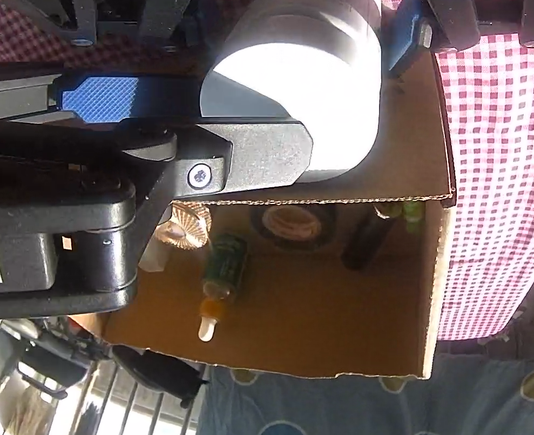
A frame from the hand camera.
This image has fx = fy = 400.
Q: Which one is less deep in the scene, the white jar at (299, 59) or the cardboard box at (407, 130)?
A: Of the white jar at (299, 59) and the cardboard box at (407, 130), the shallower in depth is the white jar.
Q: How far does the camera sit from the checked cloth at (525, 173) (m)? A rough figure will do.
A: From the lens, the checked cloth at (525, 173) is about 0.23m away.
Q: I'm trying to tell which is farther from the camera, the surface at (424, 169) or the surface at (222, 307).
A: Between the surface at (424, 169) and the surface at (222, 307), the more distant from the lens is the surface at (222, 307).
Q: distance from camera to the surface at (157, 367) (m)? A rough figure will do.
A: The distance from the camera to the surface at (157, 367) is 1.12m.
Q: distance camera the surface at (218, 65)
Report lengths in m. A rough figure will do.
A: In camera coordinates, the surface at (218, 65) has a depth of 0.10m.
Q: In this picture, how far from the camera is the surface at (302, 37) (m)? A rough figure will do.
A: Measured from the camera, the surface at (302, 37) is 0.09m away.
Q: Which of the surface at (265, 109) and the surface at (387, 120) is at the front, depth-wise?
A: Weighing the surface at (265, 109) against the surface at (387, 120) for camera distance, the nearer is the surface at (265, 109).
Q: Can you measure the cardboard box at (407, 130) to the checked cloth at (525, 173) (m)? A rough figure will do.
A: As the crow flies, the cardboard box at (407, 130) to the checked cloth at (525, 173) is 0.16m.
